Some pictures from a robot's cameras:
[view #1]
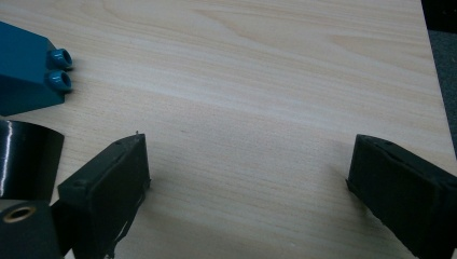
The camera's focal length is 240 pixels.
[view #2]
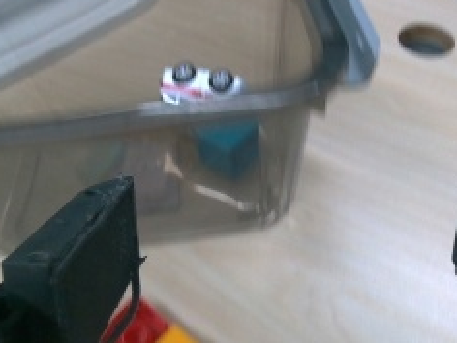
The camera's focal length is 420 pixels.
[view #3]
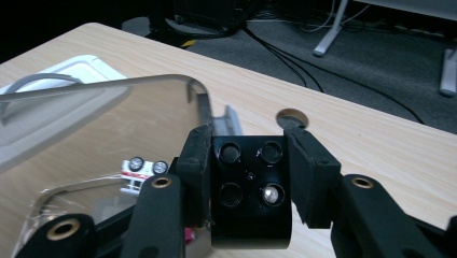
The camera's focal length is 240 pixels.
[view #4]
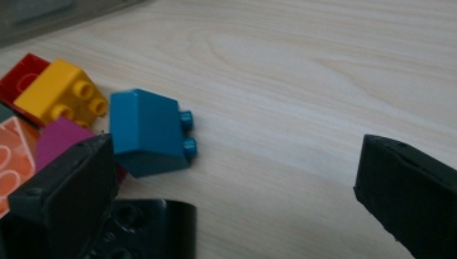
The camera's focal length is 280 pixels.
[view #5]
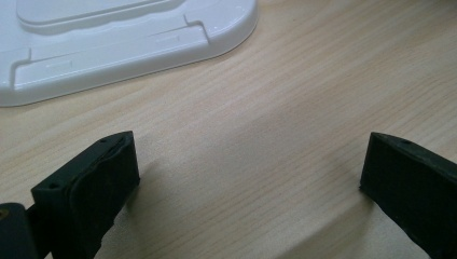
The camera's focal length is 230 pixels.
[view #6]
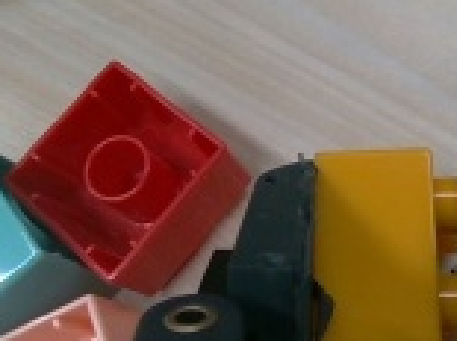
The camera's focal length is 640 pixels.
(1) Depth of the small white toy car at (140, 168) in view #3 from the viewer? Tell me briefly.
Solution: Approximately 9.8 in.
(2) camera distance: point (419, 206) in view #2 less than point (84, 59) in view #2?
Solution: Yes.
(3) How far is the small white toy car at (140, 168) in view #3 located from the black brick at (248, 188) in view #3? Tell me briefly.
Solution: Around 7.4 in.
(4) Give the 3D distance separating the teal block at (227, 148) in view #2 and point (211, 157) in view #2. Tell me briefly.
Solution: About 0.4 in apart.
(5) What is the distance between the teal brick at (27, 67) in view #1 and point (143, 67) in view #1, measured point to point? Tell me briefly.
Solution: About 2.0 in.
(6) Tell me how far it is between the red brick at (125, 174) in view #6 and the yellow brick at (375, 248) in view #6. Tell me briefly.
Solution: It's about 2.2 in.
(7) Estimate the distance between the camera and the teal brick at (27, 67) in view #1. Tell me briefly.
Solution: I'd estimate 4.2 in.
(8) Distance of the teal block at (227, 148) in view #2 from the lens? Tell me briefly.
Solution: That's 7.5 in.
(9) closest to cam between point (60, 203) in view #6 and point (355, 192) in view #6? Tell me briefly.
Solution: Point (355, 192) in view #6 is the nearer one.
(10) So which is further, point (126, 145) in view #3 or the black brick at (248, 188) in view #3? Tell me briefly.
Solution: That would be point (126, 145) in view #3.
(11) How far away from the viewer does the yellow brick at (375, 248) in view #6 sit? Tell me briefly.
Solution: Somewhere near 3.5 in.
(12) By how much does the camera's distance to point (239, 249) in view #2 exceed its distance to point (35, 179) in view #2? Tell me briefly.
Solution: Just about 2.7 in.
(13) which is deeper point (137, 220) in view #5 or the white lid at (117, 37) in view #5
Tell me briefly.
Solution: It's the white lid at (117, 37) in view #5.
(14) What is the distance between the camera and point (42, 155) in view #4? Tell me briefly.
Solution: Roughly 4.3 in.
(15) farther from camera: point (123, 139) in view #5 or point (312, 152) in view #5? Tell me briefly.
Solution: Point (312, 152) in view #5 is further away.
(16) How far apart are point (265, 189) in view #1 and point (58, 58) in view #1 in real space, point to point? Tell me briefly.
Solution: About 4.9 in, straight-line.
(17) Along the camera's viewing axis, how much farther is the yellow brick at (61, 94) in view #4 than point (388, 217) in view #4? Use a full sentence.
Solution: The yellow brick at (61, 94) in view #4 is farther by 2.0 in.
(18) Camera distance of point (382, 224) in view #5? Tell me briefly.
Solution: Approximately 3.6 in.
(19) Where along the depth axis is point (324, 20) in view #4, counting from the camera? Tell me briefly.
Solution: Close to 7.1 in.
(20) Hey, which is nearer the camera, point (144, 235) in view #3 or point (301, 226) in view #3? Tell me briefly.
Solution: Point (144, 235) in view #3, it seems.
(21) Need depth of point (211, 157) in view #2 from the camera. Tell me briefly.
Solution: About 7.7 in.
